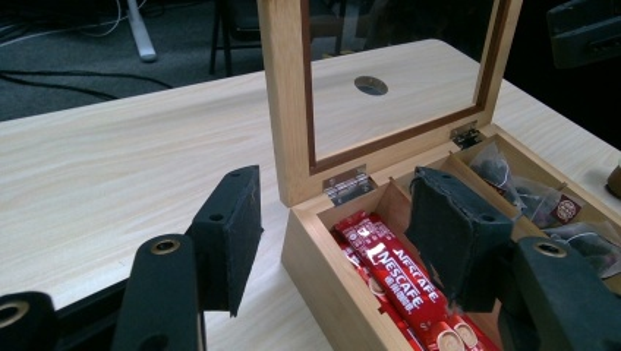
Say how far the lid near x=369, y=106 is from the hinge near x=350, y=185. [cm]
5.7 cm
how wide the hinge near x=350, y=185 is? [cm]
1.8 cm
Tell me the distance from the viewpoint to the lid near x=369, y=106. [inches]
8.7 in
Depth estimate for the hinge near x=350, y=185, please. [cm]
22.5 cm
